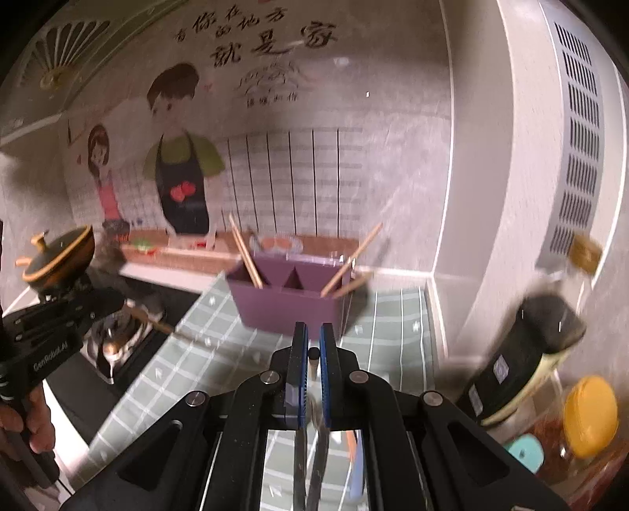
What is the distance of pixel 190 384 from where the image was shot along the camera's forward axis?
0.310 meters

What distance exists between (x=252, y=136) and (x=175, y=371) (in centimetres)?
42.4

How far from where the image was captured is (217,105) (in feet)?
1.151

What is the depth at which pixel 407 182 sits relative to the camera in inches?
13.92

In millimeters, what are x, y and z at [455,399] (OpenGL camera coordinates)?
(202, -190, -264)

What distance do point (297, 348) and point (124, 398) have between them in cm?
38.5

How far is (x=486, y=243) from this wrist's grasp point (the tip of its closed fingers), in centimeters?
19.9

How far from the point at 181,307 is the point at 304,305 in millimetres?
297

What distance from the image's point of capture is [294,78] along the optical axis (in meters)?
0.301

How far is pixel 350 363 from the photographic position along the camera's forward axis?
9.0 centimetres

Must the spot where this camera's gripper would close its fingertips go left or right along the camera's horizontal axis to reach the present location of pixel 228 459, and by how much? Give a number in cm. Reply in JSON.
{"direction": "left", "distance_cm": 2.1}

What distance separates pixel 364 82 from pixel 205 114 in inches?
11.62

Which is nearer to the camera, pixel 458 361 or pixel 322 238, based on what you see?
pixel 458 361

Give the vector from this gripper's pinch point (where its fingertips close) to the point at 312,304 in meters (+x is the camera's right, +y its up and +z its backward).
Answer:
(-0.002, -0.015, -0.206)

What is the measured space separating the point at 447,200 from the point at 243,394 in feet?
1.318

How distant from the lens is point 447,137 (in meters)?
0.294

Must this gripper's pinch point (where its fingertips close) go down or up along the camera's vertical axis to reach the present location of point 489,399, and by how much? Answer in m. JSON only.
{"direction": "down", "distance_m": 0.107}

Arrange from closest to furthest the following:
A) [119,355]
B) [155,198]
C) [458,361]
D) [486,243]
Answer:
1. [486,243]
2. [458,361]
3. [119,355]
4. [155,198]

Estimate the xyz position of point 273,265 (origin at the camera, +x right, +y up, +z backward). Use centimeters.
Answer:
(-6.9, 0.3, -41.2)

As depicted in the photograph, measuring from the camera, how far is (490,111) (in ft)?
0.520

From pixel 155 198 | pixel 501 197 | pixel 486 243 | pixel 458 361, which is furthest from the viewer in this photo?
pixel 155 198

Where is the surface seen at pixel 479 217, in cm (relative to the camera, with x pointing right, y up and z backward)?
(18.7, 5.5, -22.3)

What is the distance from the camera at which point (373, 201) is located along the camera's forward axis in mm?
388

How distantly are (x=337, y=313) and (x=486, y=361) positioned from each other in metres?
0.229

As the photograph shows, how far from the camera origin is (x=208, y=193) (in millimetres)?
459

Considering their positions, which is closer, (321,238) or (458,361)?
(458,361)

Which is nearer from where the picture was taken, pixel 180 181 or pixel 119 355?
pixel 119 355
